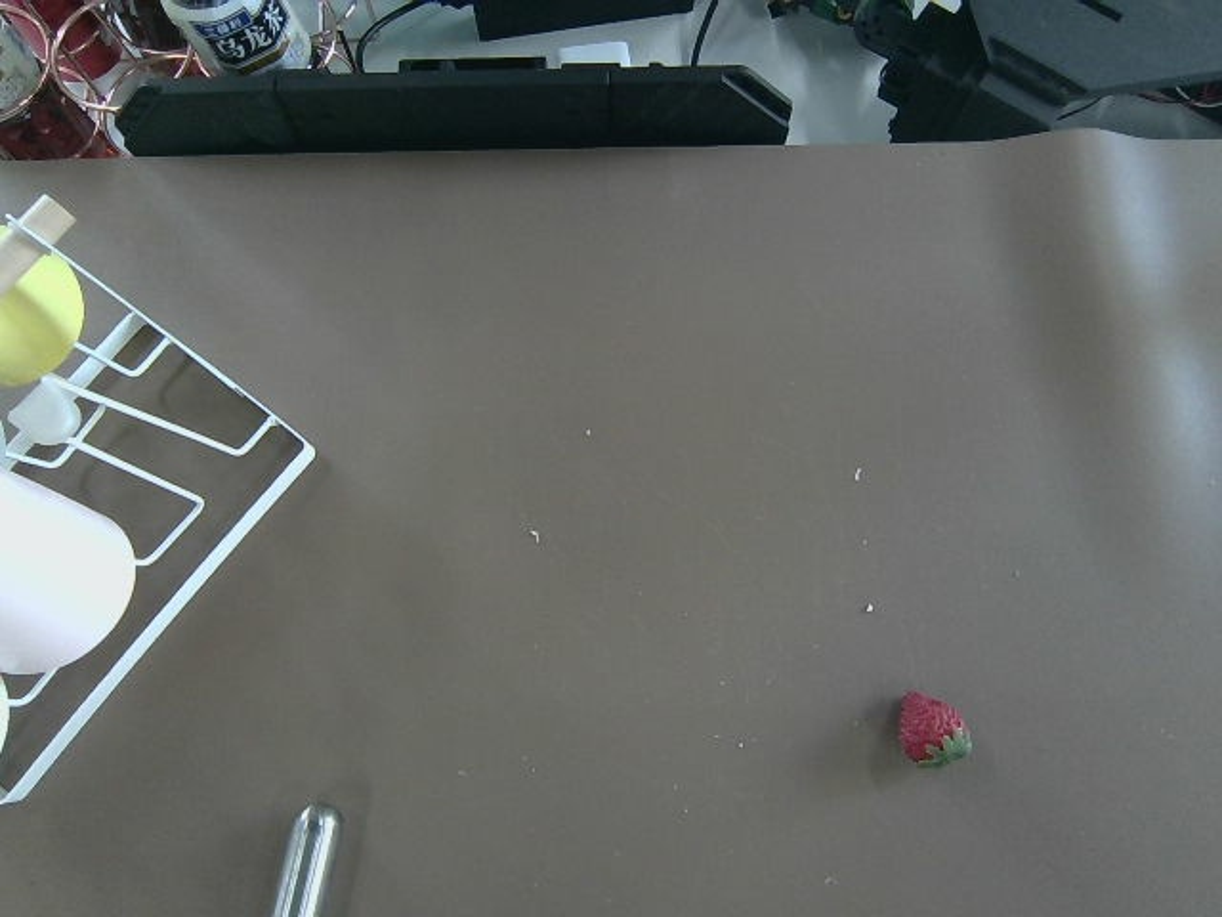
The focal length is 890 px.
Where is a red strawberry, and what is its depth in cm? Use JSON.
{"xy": [936, 736], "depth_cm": 41.8}
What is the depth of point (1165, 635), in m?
0.457
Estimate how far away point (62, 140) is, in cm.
57.8
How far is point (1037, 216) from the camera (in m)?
0.517
